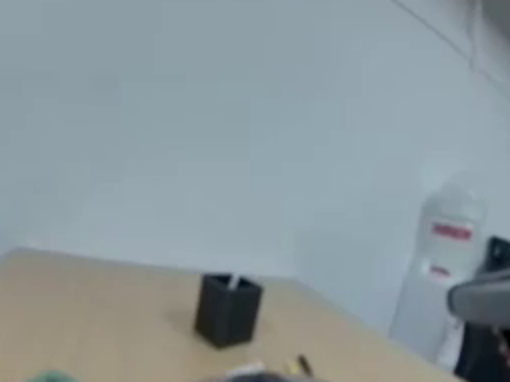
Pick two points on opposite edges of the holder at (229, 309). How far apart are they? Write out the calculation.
Physical size ≈ 11.8 cm
Opposite edges: (196, 306), (259, 315)
Apparent size = √((259 − 196)² + (315 − 306)²) = 64 px
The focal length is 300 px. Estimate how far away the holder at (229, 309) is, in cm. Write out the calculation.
Distance = focal length × physical size / apparent size = 300 × 11.8 / 64 = 55.3 cm
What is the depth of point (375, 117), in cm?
118.6
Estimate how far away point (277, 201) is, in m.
1.078
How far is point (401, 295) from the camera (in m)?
1.420
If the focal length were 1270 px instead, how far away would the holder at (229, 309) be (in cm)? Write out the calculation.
Distance = focal length × physical size / apparent size = 1270 × 11.8 / 64 = 234.2 cm
